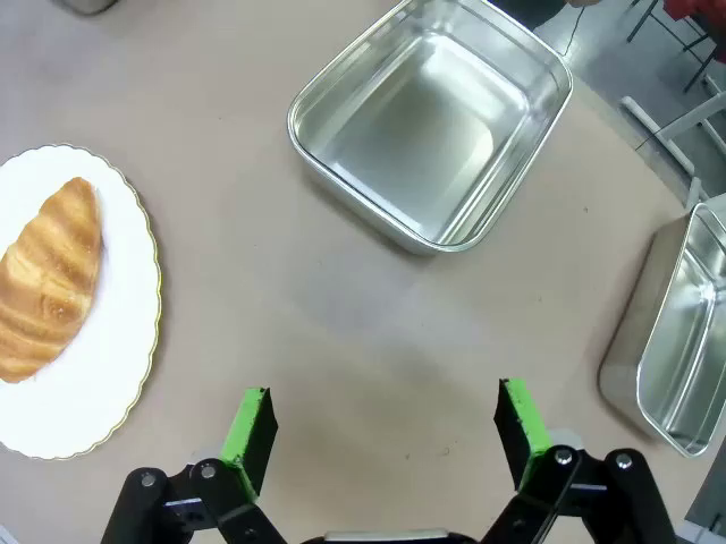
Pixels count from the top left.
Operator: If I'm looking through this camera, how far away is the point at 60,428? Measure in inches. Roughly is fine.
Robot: Around 8 inches.
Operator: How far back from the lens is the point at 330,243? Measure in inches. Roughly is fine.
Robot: Maybe 10 inches.
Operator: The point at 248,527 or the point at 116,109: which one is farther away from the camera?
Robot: The point at 116,109 is further.
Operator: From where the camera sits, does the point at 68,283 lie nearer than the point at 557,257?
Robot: Yes.
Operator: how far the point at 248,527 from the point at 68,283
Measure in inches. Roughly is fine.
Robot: I'd say 8 inches.
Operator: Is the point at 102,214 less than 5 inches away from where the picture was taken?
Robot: No.
